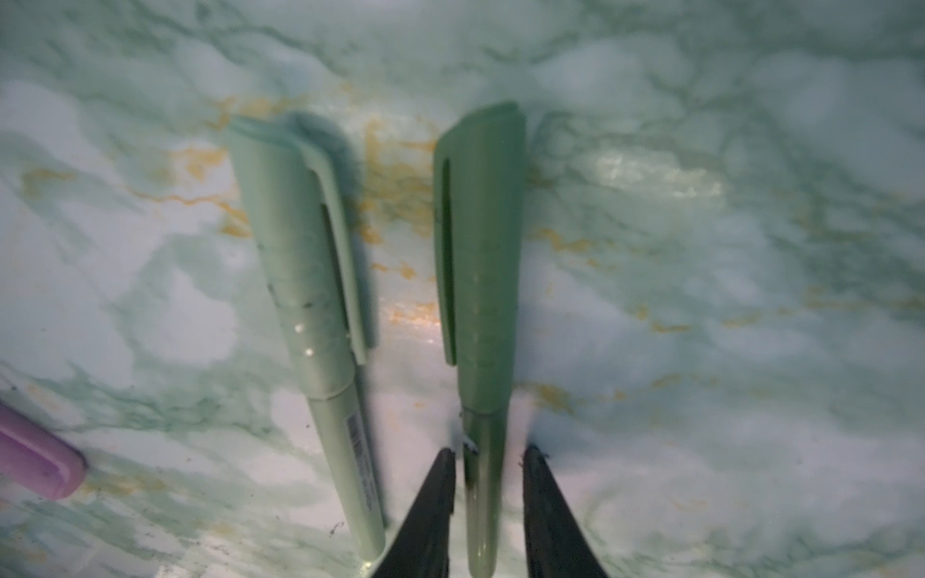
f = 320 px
To widen the gap between the capped pale green pen @ [310, 280] and the capped dark green pen @ [478, 280] by moving only the capped dark green pen @ [478, 280], should it be shoved right or left in the image? Answer: right
Which side edge, right or left, would the capped pale green pen @ [310, 280] leave the frame through if it took the shortest horizontal path out? Answer: left
